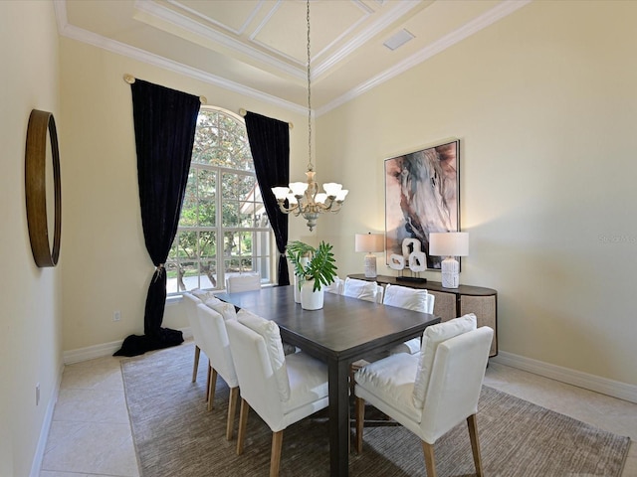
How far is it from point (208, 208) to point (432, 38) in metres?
3.73

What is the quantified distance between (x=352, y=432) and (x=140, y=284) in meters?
3.10

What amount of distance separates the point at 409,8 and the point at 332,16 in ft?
2.77

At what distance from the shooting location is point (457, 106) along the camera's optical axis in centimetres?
351

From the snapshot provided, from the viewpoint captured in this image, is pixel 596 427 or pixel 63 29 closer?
pixel 596 427

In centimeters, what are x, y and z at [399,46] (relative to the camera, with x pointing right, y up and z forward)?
(101, 241, 366)

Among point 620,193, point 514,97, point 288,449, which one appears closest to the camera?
point 288,449

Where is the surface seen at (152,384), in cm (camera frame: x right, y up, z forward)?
(-157, -138, 277)

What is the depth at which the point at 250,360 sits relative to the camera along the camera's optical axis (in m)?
1.60

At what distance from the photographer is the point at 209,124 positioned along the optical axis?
14.5ft

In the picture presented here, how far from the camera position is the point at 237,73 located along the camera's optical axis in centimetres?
418

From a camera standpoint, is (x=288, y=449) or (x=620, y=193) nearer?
(x=288, y=449)

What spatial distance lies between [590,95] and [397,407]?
312 centimetres

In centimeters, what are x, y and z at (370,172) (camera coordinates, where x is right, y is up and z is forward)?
(82, 104, 459)

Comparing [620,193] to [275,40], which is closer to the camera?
[620,193]

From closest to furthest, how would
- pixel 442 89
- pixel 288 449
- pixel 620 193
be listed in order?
pixel 288 449 < pixel 620 193 < pixel 442 89

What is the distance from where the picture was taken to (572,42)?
268cm

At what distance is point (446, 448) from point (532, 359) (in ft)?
5.65

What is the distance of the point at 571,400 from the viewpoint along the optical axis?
95.0 inches

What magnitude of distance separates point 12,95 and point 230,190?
319cm

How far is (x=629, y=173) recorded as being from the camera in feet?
7.91

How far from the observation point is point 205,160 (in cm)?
439

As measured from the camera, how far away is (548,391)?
2578 mm
